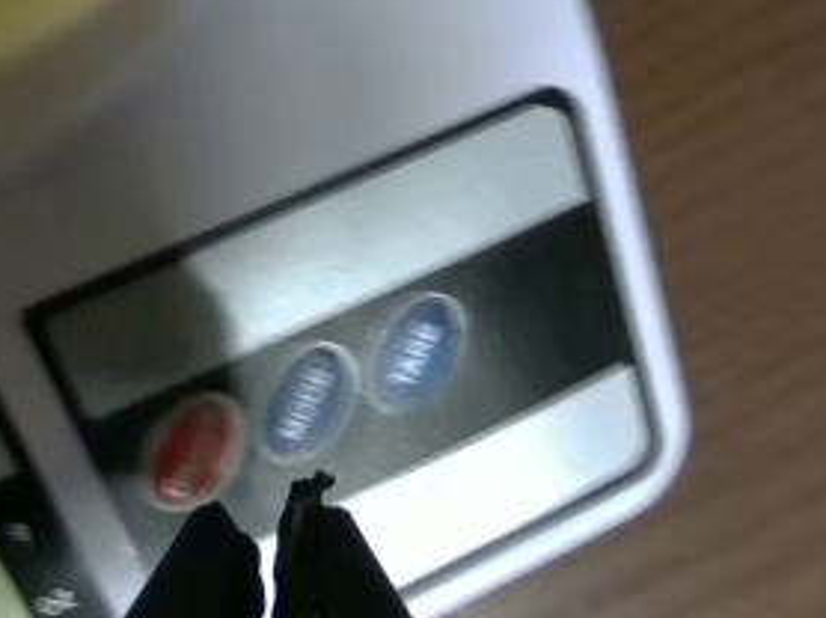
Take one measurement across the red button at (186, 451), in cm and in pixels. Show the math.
Actual span ≈ 1.1 cm
Endpoints: (150, 451), (242, 451)
Apparent span = 242 - 150 = 92 px
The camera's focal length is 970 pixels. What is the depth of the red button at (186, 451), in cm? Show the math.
Distance from the camera = focal length · actual span / apparent span = 970 · 1.1 / 92 = 11.6 cm
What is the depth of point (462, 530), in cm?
12.3
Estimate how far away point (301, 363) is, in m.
0.112
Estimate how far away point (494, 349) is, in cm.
11.8
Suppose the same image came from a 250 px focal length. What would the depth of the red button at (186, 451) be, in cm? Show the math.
Distance from the camera = focal length · actual span / apparent span = 250 · 1.1 / 92 = 3.0 cm
